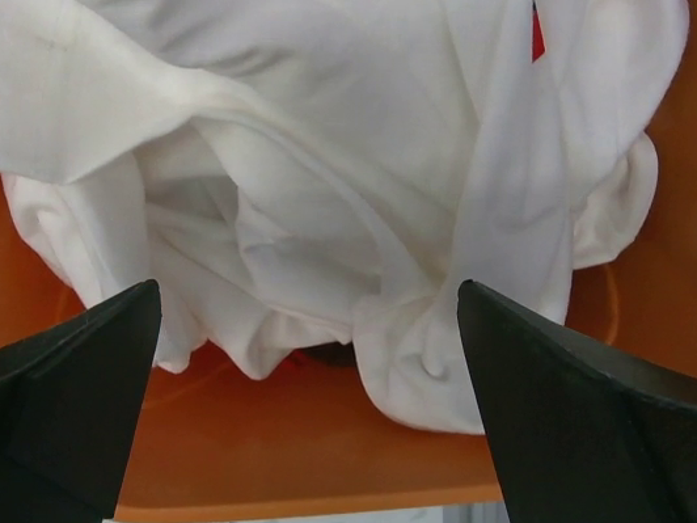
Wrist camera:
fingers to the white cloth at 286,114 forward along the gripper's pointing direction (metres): 0.041
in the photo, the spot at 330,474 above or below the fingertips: below
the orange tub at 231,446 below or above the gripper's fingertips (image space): below
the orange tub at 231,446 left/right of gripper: left
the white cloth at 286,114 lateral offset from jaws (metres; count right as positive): -0.007
